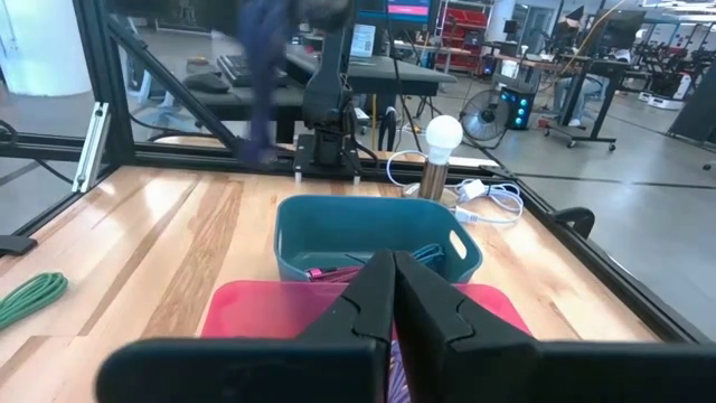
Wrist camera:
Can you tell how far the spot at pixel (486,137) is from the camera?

3500 millimeters

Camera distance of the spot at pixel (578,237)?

548 millimeters

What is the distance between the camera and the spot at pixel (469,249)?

373 millimeters

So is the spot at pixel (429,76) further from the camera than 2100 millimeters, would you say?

no

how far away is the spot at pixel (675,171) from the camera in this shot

3638 millimeters

